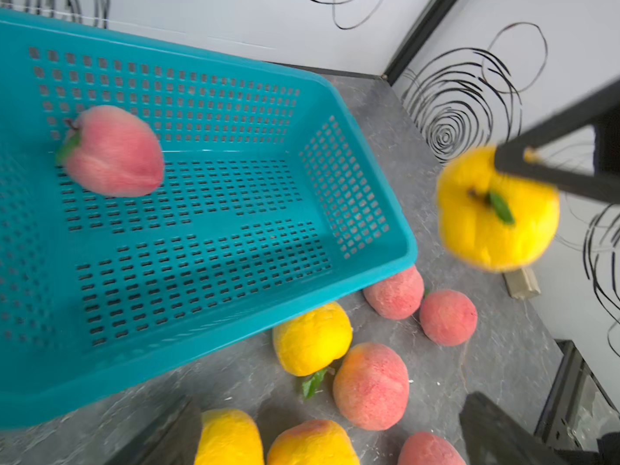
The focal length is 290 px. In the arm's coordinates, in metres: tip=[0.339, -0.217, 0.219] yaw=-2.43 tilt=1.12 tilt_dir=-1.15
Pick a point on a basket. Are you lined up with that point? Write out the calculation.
Basket: at (185, 247)
Spot straight below the gripper: (220, 423)
Offset right in the image ~ -0.050 m
Offset up in the image ~ 0.147 m
Image right, in the arm's axes = (cos(yaw), sin(yaw)) = (cos(-2.43), sin(-2.43)) = (-0.757, -0.653)
Image up, in the arm's axes = (-sin(yaw), cos(yaw)) = (0.653, -0.757)
Move = offset right * image right + offset up * image up = -0.050 * (-0.757, -0.653) + 0.147 * (0.653, -0.757) = (0.134, -0.079) m
New position = tip + move = (0.339, -0.217) + (0.134, -0.079) = (0.473, -0.296) m
Distance to move = sqrt(0.134**2 + (-0.079)**2) = 0.156 m
Lined up (within 0.02 m)? 0.156 >= 0.02, so no
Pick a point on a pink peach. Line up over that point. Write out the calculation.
Pink peach: at (114, 152)
Spot straight below the gripper: (220, 423)
Offset right in the image ~ -0.123 m
Offset up in the image ~ 0.180 m
Image right, in the arm's axes = (cos(yaw), sin(yaw)) = (cos(-2.43), sin(-2.43)) = (-0.757, -0.653)
Image up, in the arm's axes = (-sin(yaw), cos(yaw)) = (0.653, -0.757)
Move = offset right * image right + offset up * image up = -0.123 * (-0.757, -0.653) + 0.180 * (0.653, -0.757) = (0.211, -0.056) m
New position = tip + move = (0.339, -0.217) + (0.211, -0.056) = (0.550, -0.273) m
Distance to move = sqrt(0.211**2 + (-0.056)**2) = 0.218 m
Lined up before moving (within 0.02 m)? 0.218 >= 0.02, so no
